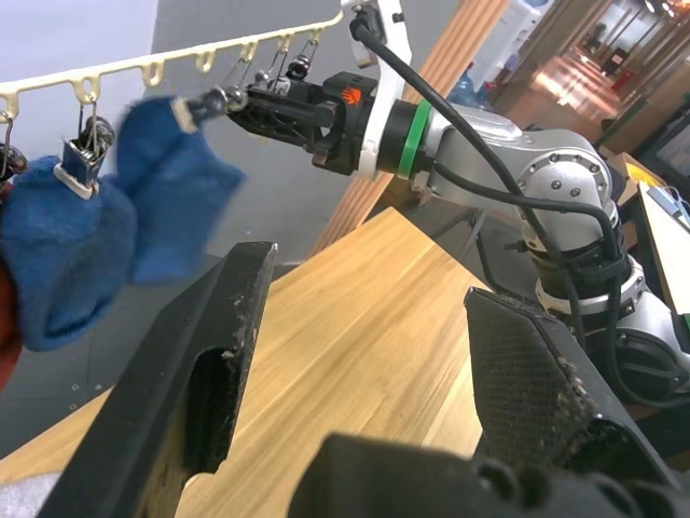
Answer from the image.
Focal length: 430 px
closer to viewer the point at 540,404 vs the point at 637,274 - The point at 540,404.
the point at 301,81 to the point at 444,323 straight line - 39.7 cm.
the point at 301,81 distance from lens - 26.4 cm.
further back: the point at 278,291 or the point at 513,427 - The point at 278,291.
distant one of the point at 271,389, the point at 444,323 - The point at 444,323.
